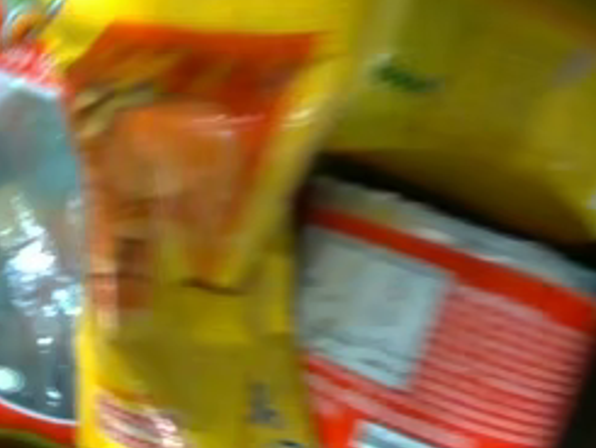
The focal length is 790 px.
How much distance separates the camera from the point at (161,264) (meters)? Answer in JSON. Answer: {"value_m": 0.135}
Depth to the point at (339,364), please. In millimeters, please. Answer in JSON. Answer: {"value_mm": 155}
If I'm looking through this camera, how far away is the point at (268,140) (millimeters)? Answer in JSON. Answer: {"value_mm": 134}
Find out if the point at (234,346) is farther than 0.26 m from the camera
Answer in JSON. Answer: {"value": false}
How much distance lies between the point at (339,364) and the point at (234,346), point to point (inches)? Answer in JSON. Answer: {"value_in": 0.9}
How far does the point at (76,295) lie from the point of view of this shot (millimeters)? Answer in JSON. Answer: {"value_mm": 163}
